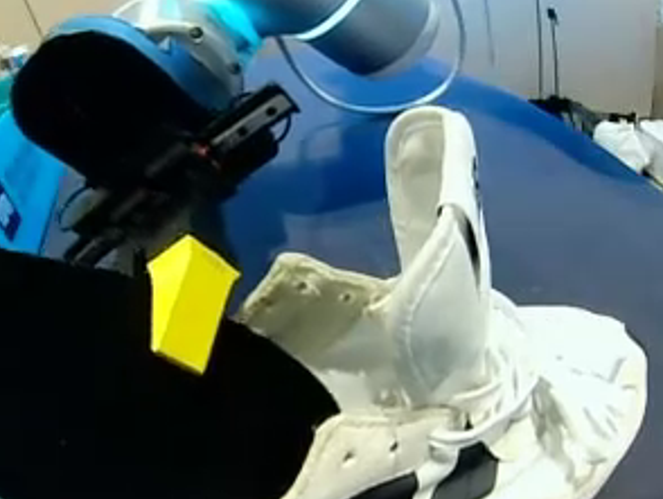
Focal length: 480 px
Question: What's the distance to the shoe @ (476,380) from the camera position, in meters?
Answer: About 0.140 metres

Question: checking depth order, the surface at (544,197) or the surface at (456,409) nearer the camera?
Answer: The surface at (456,409)

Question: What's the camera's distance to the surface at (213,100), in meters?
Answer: About 0.230 metres

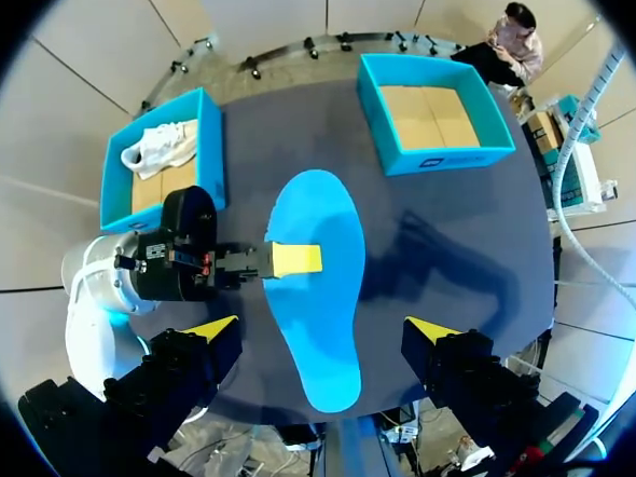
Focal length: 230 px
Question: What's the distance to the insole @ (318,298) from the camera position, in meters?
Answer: About 0.185 metres

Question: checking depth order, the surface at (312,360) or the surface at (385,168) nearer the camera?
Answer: The surface at (312,360)

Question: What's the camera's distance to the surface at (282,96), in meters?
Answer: About 0.563 metres

